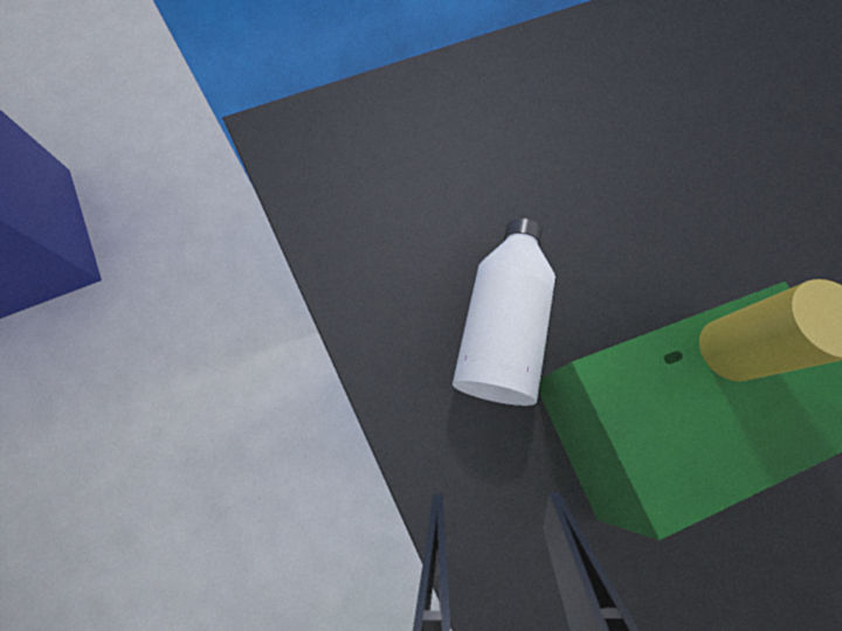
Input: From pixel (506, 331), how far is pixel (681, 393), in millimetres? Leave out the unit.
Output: 115
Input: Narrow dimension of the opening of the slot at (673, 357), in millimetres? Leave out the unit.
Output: 7
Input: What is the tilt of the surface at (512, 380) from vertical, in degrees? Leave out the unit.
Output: 81
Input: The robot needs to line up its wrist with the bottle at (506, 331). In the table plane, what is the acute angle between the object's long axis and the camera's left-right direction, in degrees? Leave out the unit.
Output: 76
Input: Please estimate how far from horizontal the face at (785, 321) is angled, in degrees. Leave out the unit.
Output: 90
